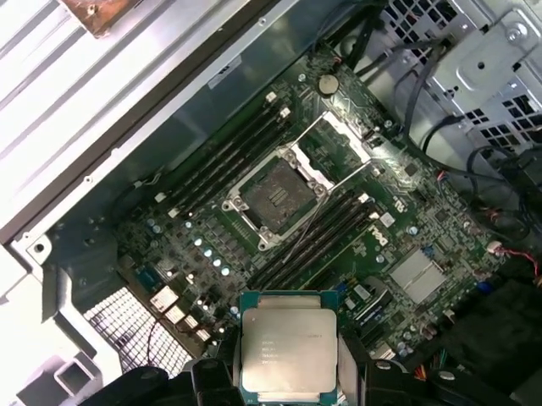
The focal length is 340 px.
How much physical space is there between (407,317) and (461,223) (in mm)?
115

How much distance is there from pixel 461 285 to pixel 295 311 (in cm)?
28.3

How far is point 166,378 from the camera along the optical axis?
0.102m

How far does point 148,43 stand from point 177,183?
6.08 inches

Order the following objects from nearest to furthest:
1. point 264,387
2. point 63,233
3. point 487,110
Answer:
1. point 264,387
2. point 63,233
3. point 487,110

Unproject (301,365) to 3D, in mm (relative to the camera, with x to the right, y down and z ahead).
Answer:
(14, 71, 150)

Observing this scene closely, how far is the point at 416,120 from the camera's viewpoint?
0.361 meters

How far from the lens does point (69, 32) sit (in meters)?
0.356

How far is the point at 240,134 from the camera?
342 mm

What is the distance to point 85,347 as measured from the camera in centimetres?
21.5

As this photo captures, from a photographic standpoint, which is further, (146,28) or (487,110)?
(146,28)

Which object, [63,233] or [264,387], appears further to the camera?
[63,233]

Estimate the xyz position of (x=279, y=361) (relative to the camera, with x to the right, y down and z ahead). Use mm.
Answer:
(4, 69, 150)

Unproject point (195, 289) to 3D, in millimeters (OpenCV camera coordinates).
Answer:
(-78, 86, 350)

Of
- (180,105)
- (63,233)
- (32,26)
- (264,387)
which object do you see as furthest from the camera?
(32,26)

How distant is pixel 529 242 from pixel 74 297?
1.362ft

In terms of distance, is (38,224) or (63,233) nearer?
(38,224)

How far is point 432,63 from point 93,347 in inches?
12.88

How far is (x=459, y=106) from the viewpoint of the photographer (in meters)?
0.266

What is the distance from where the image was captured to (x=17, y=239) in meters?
0.197

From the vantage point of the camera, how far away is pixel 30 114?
356 mm

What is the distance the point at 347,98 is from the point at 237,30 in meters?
0.182

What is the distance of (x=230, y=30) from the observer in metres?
0.191
